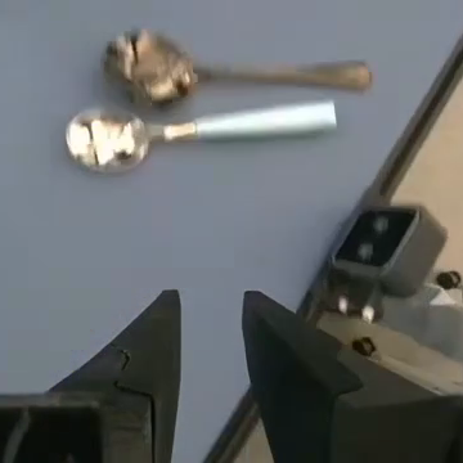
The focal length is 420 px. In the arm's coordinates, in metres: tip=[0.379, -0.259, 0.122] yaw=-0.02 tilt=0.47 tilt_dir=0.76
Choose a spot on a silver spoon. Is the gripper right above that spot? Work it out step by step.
Silver spoon: at (111, 136)
Going straight down, the gripper lands at: (118, 266)
Gap right in the picture ≈ -0.005 m
Gap up in the picture ≈ 0.068 m
Picture right, in the arm's axes = (cos(yaw), sin(yaw)) = (cos(-0.02), sin(-0.02)) = (1.000, -0.020)
Picture up, in the arm's axes = (-sin(yaw), cos(yaw)) = (0.020, 1.000)
Move = gap right × picture right + gap up × picture up = -0.005 × (1.000, -0.020) + 0.068 × (0.020, 1.000) = (-0.004, 0.068) m
New position = tip + move = (0.379, -0.259) + (-0.004, 0.068) = (0.375, -0.191) m
Distance to move = √((-0.004)² + 0.068²) = 0.068 m
Lined up (within 0.02 m)? 0.068 ≥ 0.02, so no
